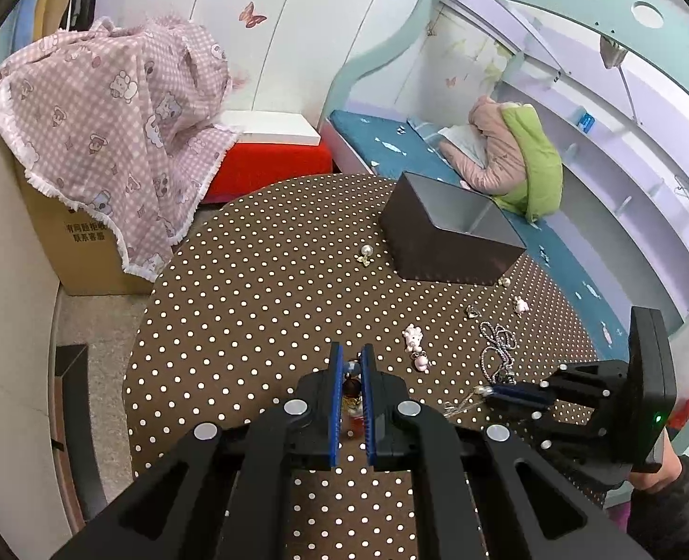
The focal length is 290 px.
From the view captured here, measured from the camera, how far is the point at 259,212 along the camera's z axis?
27.7cm

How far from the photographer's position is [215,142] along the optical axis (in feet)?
3.16

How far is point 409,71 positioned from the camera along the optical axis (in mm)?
1295

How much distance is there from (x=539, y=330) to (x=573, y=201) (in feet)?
5.16

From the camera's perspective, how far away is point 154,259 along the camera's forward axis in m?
0.70

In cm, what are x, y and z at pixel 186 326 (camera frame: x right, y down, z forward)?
(-11.1, 3.3, 17.9)

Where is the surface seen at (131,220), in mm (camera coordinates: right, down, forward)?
(-529, -146, 562)

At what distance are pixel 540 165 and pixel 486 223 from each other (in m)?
1.18

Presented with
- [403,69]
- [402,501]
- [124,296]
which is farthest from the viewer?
[403,69]

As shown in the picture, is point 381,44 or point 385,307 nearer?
point 385,307

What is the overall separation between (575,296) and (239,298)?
54.95 inches

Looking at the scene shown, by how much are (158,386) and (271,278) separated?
0.12 m

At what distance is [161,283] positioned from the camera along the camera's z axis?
0.626ft

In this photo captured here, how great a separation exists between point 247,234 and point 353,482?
8.63 inches

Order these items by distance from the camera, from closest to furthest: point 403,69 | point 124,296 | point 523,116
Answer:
point 124,296 → point 523,116 → point 403,69

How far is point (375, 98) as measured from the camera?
139.1 cm

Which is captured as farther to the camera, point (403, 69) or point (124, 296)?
point (403, 69)

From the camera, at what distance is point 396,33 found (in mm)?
1069

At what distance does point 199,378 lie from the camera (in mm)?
161

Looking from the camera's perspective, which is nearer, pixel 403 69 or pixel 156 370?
pixel 156 370

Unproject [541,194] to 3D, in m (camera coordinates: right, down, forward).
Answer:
(0.979, -0.427, 1.148)

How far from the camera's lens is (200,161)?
36.95 inches

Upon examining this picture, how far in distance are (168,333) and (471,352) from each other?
25.4cm
